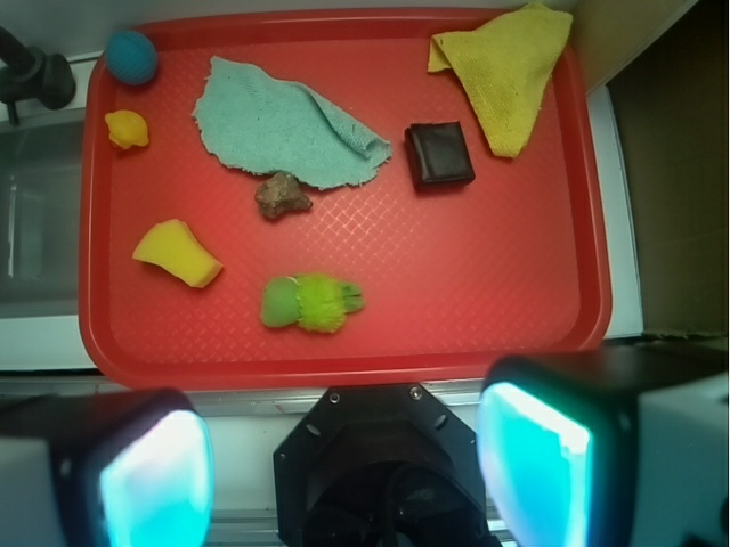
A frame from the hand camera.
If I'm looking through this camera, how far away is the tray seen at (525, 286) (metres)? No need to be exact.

It's about 0.30 metres away.

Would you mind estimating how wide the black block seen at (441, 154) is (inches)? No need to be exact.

I'd say 2 inches.

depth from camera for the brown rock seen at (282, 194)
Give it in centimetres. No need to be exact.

Its depth is about 27 centimetres.

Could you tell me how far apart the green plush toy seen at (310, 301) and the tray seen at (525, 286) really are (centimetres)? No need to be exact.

I'd say 17 centimetres.

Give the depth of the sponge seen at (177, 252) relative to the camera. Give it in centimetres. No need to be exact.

Around 27 centimetres.

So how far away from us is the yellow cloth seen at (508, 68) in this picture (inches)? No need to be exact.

That's 11 inches.

